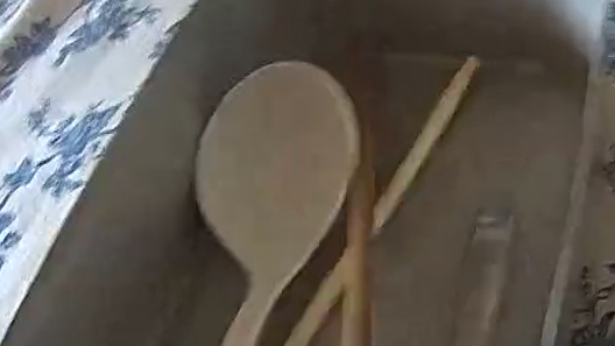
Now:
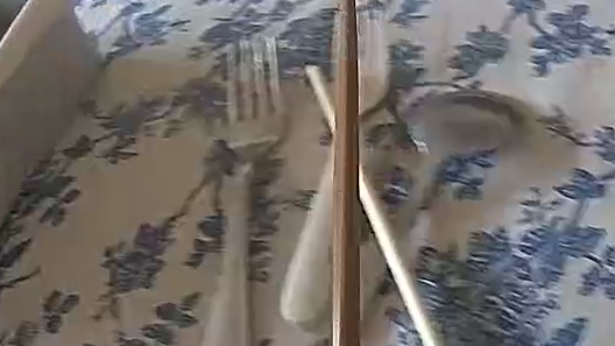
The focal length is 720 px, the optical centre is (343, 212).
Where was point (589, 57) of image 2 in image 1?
out of view
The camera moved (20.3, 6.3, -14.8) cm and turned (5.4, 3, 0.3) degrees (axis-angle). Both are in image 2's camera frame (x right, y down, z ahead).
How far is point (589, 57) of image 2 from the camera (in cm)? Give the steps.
Same point in image 1: out of view, so can't triangulate
Depth by eye ≈ 29.8 cm
